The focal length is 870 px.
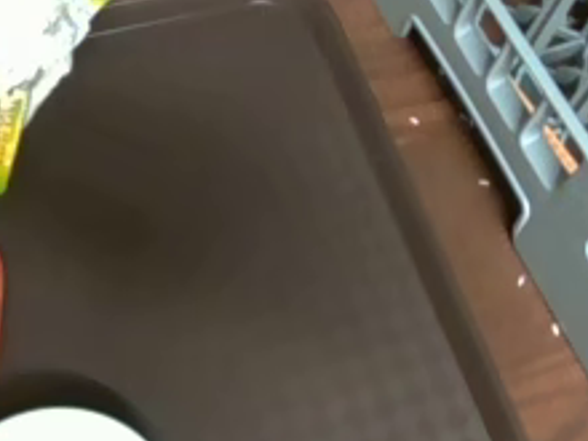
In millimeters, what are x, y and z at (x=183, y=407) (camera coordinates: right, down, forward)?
(-60, 98, 463)

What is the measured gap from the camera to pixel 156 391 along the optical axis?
46.5cm

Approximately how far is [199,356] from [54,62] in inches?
7.62

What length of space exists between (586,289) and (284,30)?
25.1 centimetres

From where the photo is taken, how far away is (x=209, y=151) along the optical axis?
53.0 cm

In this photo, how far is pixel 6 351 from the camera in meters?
0.46

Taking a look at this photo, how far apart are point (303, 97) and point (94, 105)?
0.432 ft

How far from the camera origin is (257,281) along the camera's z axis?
1.634ft

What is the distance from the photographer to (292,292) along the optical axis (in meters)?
0.50

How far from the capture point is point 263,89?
554 millimetres

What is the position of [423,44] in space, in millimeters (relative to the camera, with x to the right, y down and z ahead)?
(86, -120, 587)

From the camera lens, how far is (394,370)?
487 mm

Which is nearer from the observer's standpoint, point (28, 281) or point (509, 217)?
point (28, 281)

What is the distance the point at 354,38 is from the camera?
1.906ft

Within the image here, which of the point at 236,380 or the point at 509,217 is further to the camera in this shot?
the point at 509,217

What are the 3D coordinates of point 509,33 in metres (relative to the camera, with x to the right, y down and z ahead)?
(0.116, -0.102, 0.473)

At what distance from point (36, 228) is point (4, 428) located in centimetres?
13.3

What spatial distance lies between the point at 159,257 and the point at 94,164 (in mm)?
72

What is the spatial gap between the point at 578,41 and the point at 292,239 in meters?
0.24

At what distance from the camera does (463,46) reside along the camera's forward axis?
516 mm
